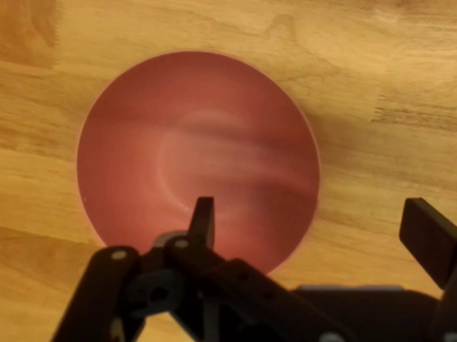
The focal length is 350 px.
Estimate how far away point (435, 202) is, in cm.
29.1
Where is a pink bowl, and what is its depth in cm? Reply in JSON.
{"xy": [197, 129], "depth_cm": 29.9}
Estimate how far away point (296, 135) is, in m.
0.265
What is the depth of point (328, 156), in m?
0.292
